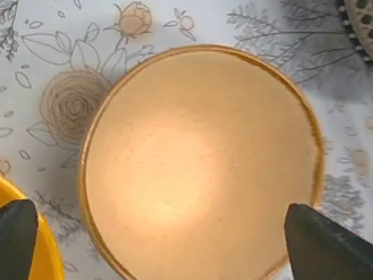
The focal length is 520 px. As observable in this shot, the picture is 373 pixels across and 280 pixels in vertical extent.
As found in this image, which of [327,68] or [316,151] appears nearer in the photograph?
[316,151]

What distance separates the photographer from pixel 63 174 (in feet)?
0.86

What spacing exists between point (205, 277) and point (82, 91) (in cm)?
11.2

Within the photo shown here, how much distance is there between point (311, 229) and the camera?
12.6cm

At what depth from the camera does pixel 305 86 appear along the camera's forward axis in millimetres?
317

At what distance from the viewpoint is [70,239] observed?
262 millimetres

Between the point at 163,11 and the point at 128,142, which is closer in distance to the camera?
the point at 128,142

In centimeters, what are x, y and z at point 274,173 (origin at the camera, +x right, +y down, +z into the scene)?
(4.1, 1.6, 24.6)

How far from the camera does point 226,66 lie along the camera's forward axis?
231 millimetres

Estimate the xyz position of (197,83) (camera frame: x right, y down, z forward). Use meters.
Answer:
(0.005, -0.026, 0.239)

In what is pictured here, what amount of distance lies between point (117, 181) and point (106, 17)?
0.292ft

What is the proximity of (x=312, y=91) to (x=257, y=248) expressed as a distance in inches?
4.79

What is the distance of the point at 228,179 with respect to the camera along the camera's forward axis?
0.27 metres

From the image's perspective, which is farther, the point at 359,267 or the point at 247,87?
the point at 247,87

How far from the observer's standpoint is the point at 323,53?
1.055 ft

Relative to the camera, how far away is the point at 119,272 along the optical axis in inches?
8.13

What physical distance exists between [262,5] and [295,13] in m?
0.02
